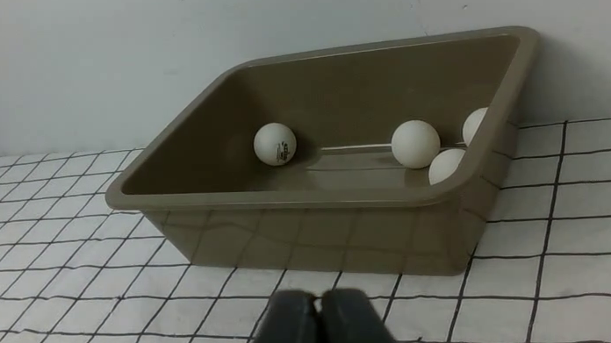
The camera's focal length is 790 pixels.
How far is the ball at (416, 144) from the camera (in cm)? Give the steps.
True span ≈ 4.0 cm
Edge pixels: (391, 144), (439, 144)
Span in the image = 439 - 391 = 48 px
Depth = focal length × true span / span in the image = 790 × 4.0 / 48 = 65.8 cm
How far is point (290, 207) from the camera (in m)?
0.544
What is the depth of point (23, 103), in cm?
93.9
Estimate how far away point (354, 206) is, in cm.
50.0
